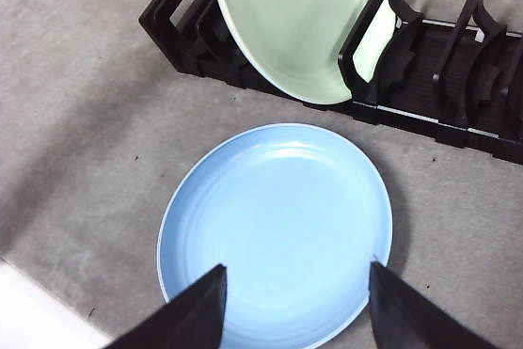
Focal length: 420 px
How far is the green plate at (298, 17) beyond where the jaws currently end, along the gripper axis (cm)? approx. 28.8 centimeters
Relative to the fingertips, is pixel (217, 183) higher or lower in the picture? higher
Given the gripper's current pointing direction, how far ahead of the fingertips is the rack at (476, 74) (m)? approx. 0.263 meters
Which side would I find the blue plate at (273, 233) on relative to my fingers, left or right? left
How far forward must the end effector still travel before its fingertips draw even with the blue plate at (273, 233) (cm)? approx. 21.6 centimeters
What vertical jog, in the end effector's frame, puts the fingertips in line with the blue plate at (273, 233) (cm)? down: 10.6 centimeters
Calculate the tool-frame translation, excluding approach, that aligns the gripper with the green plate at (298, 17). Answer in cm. right: 0.3 centimeters / up: 6.7 centimeters
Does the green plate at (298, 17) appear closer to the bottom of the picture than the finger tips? nope
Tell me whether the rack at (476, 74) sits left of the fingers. nope
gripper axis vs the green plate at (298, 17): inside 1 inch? nope
